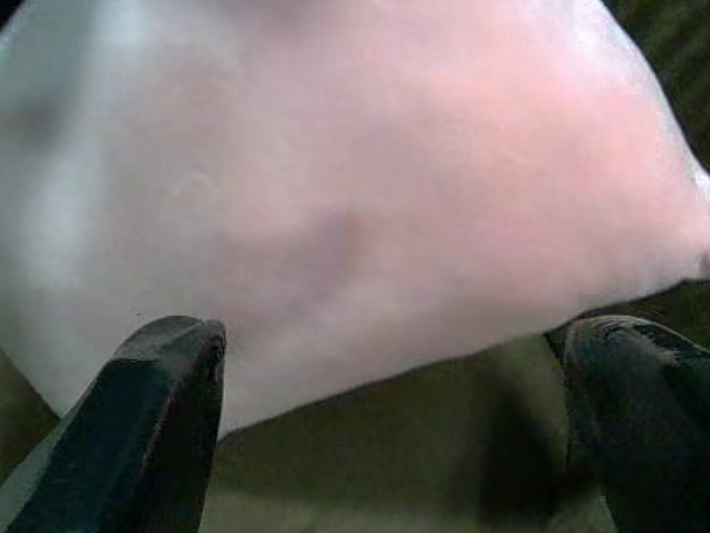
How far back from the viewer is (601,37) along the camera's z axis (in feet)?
0.71

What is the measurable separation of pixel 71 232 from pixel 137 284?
1.52 inches

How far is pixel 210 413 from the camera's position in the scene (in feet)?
0.31

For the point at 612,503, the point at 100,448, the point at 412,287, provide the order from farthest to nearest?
the point at 412,287 → the point at 612,503 → the point at 100,448

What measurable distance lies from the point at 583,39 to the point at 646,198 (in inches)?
2.31

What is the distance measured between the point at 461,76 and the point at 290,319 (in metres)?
0.12

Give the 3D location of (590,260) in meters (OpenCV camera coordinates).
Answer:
(0.086, -0.002, 0.240)

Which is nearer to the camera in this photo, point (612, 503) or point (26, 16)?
point (612, 503)

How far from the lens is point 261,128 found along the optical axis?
0.792 ft

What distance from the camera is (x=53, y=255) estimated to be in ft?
0.99

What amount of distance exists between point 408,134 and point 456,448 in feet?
1.09

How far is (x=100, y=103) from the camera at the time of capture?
0.855ft

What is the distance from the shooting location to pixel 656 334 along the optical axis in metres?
0.09

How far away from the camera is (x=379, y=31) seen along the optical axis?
0.22 m

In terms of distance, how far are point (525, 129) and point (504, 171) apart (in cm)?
1.6

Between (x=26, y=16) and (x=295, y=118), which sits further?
(x=26, y=16)

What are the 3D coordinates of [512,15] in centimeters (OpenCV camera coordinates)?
(5.0, -8.0, 21.0)

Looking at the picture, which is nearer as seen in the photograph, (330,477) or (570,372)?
(570,372)

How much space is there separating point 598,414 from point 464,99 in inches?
5.73

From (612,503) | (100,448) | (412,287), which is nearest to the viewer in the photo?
(100,448)

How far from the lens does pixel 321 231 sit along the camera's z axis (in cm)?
25.2

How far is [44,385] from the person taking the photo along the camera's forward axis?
355mm

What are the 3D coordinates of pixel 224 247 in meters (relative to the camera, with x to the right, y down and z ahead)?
(-0.054, -0.008, 0.266)
